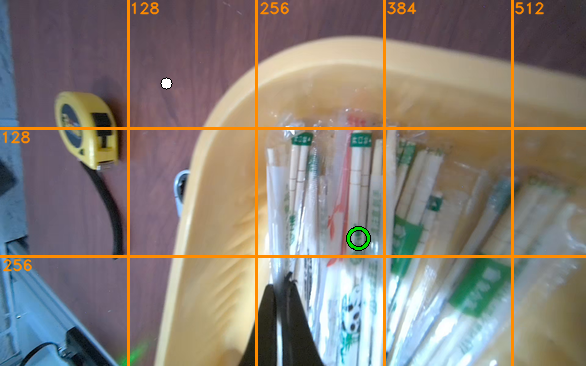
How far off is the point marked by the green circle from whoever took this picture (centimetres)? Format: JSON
{"value_cm": 10.7}

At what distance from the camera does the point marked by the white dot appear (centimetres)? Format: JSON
{"value_cm": 15.0}

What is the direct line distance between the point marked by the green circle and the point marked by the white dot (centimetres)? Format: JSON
{"value_cm": 16.2}

